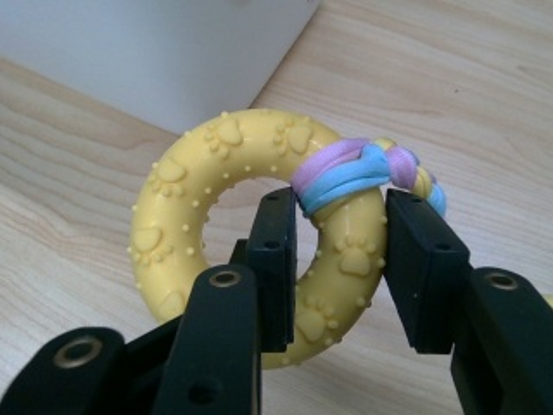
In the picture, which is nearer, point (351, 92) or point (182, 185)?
point (182, 185)

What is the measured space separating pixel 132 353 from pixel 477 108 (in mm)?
251

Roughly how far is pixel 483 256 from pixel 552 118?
0.113 meters

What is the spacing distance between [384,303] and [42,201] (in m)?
0.208

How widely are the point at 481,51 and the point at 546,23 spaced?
0.061m

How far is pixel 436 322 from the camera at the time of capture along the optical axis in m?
0.074

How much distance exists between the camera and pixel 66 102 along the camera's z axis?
0.262 meters

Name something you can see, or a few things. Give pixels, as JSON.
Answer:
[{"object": "yellow ring toy", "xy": [196, 215]}]

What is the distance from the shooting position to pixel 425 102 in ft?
0.796

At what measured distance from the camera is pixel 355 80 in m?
0.253

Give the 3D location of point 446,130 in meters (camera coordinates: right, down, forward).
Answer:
(0.110, -0.050, 0.234)

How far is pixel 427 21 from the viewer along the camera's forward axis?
0.882 feet

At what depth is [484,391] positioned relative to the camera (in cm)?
6.3

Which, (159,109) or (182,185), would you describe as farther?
(159,109)

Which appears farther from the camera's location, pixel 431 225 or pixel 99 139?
pixel 99 139

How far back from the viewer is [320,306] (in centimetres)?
9.2

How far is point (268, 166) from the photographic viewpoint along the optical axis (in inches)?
4.09

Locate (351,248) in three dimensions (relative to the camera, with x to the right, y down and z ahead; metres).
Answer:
(0.019, 0.010, 0.091)
